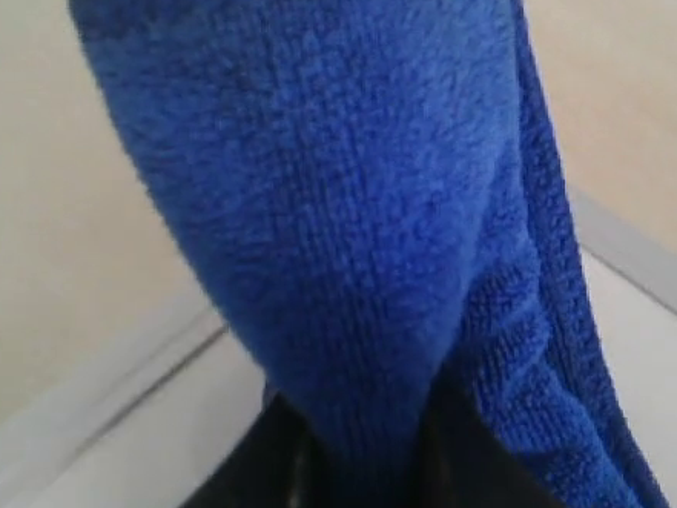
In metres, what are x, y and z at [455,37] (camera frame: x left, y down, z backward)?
(-0.013, -0.024, -0.081)

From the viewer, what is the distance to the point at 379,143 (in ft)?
0.26

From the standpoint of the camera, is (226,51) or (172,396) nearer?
(226,51)

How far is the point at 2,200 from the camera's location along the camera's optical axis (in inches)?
7.71

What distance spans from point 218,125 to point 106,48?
0.01 meters

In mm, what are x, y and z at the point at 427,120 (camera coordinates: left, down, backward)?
(-10, -15, -82)

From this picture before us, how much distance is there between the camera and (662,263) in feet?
0.64

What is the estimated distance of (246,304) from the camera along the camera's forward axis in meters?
0.09

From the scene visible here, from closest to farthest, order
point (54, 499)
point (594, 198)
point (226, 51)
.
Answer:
point (226, 51)
point (54, 499)
point (594, 198)

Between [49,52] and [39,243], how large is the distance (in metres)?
0.07

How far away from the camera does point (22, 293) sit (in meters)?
0.18

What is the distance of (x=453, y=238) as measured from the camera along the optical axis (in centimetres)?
8.9

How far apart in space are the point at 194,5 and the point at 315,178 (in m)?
0.02

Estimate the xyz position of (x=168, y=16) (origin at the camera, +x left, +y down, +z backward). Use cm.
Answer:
(1.6, -2.3, -7.2)

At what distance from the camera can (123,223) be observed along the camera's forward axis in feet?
0.63

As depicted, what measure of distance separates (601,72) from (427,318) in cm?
18.0

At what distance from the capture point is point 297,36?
0.07 meters

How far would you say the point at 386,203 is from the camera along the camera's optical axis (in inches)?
3.25

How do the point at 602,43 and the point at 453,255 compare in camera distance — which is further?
the point at 602,43

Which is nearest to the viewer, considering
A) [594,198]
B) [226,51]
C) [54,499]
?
[226,51]

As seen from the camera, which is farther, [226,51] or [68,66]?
[68,66]

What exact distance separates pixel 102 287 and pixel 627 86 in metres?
0.17
